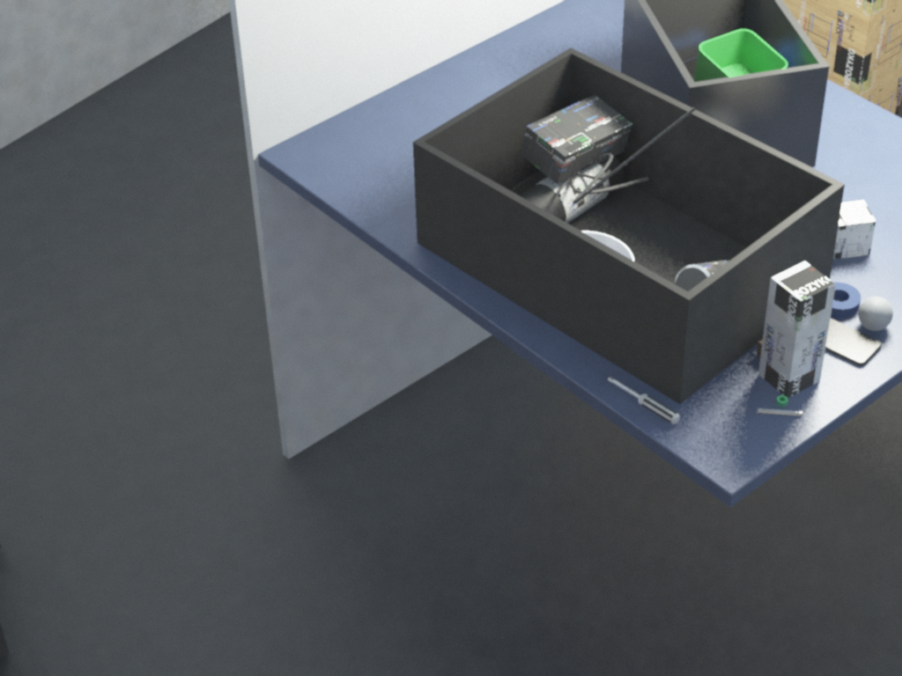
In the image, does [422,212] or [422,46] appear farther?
[422,46]

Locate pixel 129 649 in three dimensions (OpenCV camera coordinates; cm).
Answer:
(-63.6, 61.7, 355.7)

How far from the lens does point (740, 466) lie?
2.763 m

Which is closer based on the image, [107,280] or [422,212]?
[422,212]

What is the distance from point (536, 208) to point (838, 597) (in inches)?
47.63

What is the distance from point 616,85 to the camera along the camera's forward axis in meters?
3.193

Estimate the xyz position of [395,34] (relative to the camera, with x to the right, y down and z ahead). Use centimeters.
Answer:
(-10.7, -59.0, 349.4)

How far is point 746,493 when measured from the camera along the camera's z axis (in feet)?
9.029

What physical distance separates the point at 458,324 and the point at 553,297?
115.7cm

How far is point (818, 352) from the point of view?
9.347 feet

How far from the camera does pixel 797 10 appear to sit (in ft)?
14.900

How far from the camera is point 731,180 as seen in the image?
10.167 feet

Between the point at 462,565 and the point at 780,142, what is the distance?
1094 mm

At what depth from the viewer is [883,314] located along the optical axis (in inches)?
116.20

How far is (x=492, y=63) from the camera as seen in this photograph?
3.615 m

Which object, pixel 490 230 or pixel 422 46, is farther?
pixel 422 46

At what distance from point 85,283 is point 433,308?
0.939 metres
